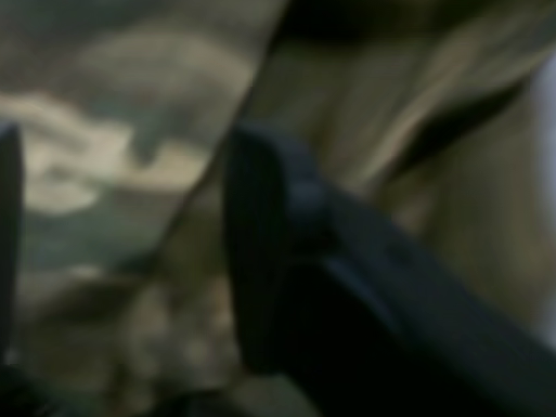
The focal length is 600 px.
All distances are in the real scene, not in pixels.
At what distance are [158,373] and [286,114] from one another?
0.303 feet

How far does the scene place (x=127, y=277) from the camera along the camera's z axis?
0.184m

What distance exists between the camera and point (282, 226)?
0.091 m

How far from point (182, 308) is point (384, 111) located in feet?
0.283

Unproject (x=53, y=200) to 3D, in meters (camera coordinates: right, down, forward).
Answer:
(-0.072, -0.002, 0.183)

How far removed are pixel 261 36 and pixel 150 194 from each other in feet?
0.190

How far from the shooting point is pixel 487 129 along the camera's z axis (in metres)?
0.203

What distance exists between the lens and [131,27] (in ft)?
0.598

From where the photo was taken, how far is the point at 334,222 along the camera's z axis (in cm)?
9.0

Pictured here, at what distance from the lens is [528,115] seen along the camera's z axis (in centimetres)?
20.4

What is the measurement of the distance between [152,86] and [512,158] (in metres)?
0.111

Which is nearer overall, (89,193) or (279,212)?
(279,212)

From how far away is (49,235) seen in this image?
0.181 metres

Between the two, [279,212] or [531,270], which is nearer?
[279,212]

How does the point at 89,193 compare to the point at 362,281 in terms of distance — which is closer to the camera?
the point at 362,281

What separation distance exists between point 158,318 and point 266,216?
0.106m

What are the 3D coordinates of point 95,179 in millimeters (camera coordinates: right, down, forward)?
(-59, -9, 186)

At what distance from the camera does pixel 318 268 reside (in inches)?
3.33

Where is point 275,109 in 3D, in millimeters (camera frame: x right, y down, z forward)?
(-2, -31, 196)

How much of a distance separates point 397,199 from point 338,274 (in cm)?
12.3

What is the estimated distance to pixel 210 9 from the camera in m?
0.179
